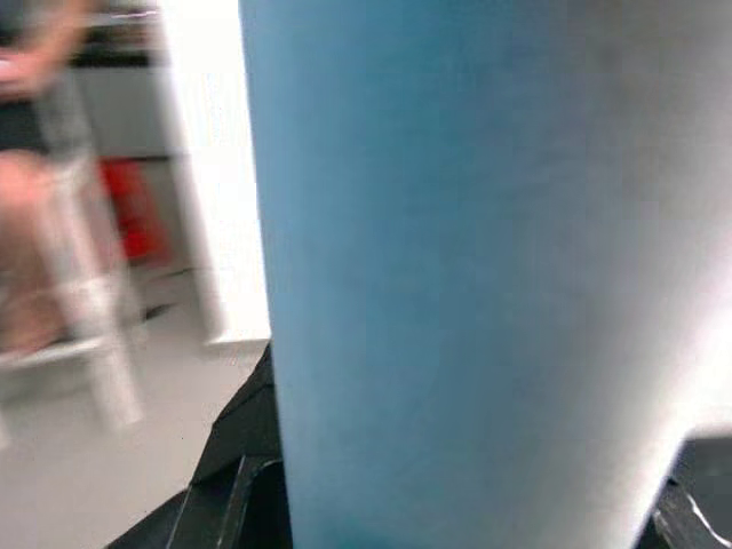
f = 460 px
depth to the surface at (x=474, y=191) ... 1.9in
distance between the blue tube at (x=458, y=276) and the surface at (x=474, y=191) ... 0.4in
true distance the surface at (x=426, y=446) to the surface at (x=501, y=96) ... 1.7in
dist the surface at (x=703, y=245) to the surface at (x=492, y=437) ... 1.3in
the surface at (x=355, y=267) ↔ the surface at (x=300, y=383) distance ... 0.8in
sensor-to-blue tube at (x=458, y=276) distance ... 2.0in
